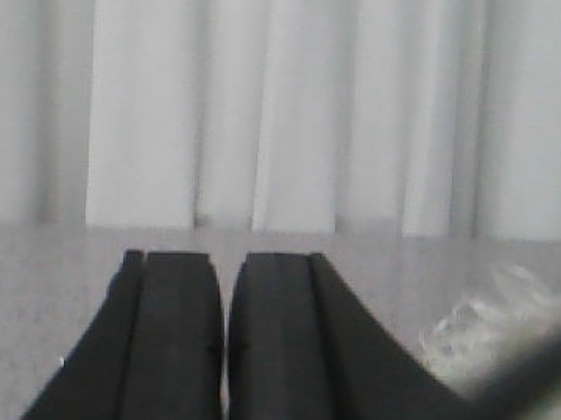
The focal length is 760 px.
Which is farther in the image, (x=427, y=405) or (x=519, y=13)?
(x=519, y=13)

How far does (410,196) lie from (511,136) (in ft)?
0.381

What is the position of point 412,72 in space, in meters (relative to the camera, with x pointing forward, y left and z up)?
(0.725, -0.125, 0.131)

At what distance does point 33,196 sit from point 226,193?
19.0 cm

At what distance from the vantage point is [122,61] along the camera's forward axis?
691 millimetres

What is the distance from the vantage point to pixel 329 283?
0.108 m

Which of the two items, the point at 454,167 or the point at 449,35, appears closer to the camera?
the point at 449,35

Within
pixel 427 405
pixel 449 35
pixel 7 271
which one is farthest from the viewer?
pixel 449 35

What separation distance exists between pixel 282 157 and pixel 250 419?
0.648 metres

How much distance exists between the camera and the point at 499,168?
773 millimetres

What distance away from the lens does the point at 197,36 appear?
27.81 inches

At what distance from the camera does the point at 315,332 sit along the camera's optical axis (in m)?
0.100

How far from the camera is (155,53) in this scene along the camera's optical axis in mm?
695

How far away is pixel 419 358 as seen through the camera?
48.4 cm

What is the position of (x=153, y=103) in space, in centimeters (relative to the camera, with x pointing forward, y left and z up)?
(70.8, 11.9, 10.0)

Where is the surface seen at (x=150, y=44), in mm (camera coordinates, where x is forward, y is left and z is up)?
(691, 120, 153)

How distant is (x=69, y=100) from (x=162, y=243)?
0.559 feet

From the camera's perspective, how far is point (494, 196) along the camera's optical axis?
781 millimetres

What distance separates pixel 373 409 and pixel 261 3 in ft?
2.144

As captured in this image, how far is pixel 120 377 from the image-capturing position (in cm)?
8.5

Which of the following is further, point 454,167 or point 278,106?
point 454,167

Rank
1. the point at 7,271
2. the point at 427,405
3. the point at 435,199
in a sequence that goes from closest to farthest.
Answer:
the point at 427,405, the point at 7,271, the point at 435,199

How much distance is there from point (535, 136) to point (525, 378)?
0.699 metres
